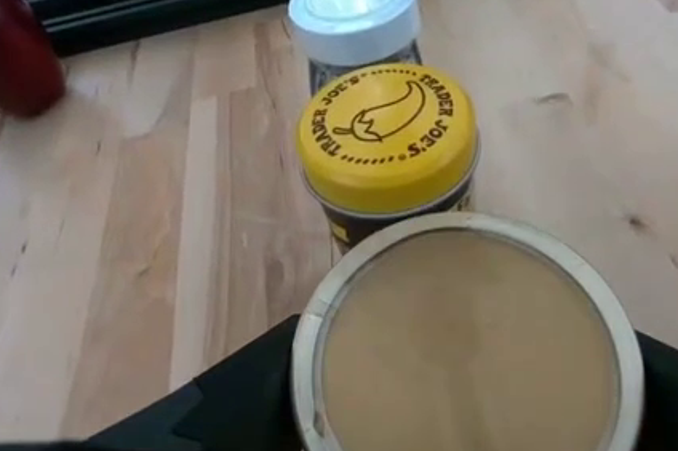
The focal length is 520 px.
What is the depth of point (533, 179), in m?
0.261
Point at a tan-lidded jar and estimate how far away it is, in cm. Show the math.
Location: (466, 368)
Edge pixels: (293, 372), (641, 376)
Apparent span = sqrt((641 - 293)**2 + (376 - 372)**2) = 348 px
True span ~ 5.6 cm
Depth = focal length * true span / apparent span = 520 * 5.6 / 348 = 8.4 cm
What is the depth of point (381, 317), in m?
0.091
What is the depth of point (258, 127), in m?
0.312
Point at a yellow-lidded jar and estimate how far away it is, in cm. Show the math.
Location: (387, 131)
Edge pixels: (304, 175), (474, 118)
Apparent span = sqrt((474 - 304)**2 + (175 - 118)**2) = 179 px
True span ~ 4.7 cm
Depth = focal length * true span / apparent span = 520 * 4.7 / 179 = 13.7 cm
